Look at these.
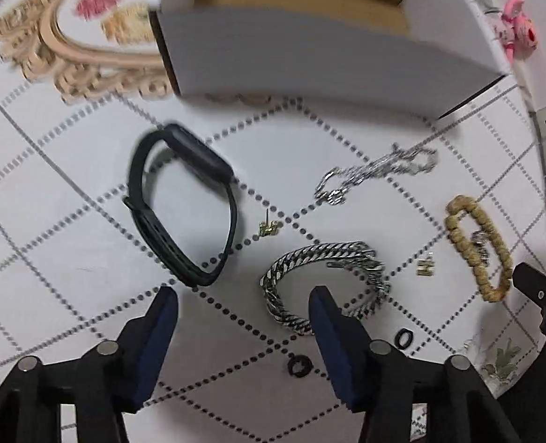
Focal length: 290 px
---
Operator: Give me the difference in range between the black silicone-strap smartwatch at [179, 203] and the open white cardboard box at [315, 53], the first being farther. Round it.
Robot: 3 cm
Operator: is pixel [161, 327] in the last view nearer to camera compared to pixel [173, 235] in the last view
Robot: yep
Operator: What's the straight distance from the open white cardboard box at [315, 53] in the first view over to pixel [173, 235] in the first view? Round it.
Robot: 11 cm
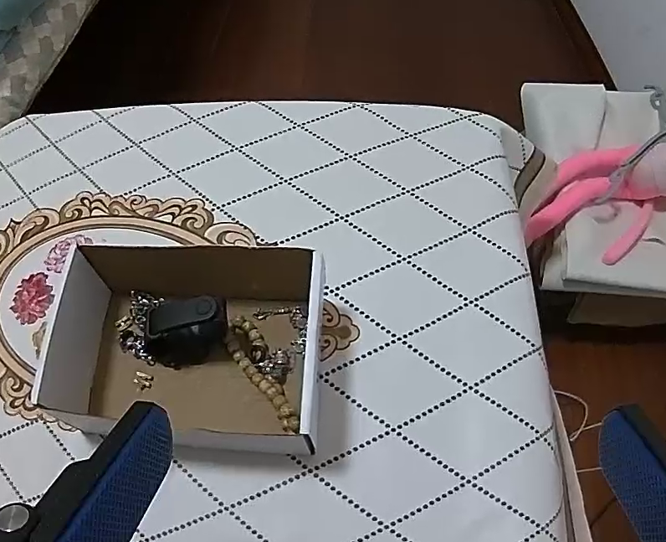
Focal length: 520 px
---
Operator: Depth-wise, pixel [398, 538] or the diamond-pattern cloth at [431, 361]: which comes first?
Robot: pixel [398, 538]
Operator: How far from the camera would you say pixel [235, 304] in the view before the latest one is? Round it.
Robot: 14 cm
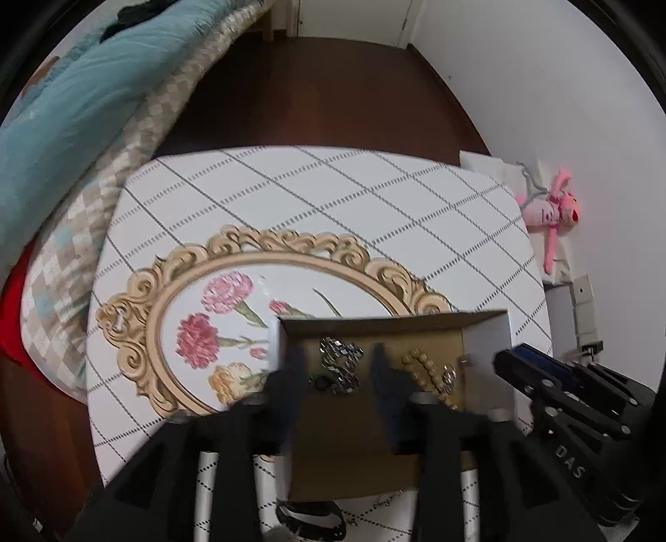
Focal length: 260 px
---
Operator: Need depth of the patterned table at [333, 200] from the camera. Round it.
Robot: 26 cm
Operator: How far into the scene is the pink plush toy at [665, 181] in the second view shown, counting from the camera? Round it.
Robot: 69 cm
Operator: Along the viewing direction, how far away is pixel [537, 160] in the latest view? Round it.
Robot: 61 cm
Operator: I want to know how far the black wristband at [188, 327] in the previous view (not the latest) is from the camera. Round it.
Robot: 33 cm
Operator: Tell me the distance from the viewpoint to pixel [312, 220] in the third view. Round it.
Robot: 25 cm
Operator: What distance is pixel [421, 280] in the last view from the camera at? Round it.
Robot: 25 cm
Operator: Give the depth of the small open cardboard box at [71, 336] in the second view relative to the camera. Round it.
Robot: 33 cm
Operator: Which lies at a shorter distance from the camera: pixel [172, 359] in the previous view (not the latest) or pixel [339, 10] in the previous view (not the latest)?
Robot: pixel [172, 359] in the previous view (not the latest)
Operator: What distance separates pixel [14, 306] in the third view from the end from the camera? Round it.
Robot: 12 cm
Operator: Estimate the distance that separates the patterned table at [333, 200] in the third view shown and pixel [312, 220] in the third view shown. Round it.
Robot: 3 cm
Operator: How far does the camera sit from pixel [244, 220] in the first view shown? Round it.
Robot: 15 cm
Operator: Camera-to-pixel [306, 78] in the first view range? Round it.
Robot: 14 cm
